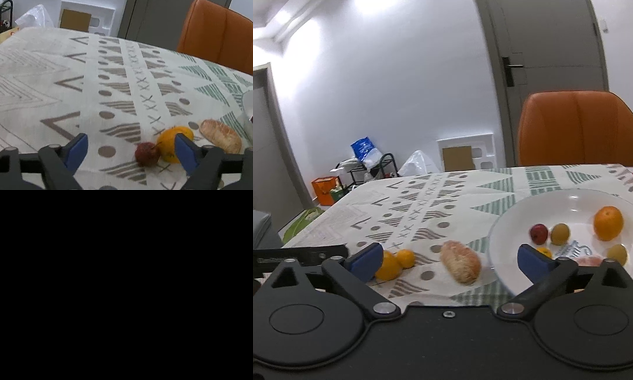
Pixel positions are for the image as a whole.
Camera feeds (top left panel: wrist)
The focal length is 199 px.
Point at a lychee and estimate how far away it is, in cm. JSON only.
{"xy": [147, 153], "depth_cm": 19.1}
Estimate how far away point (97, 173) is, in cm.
17.4
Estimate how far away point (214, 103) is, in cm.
32.9
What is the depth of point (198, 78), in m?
0.402
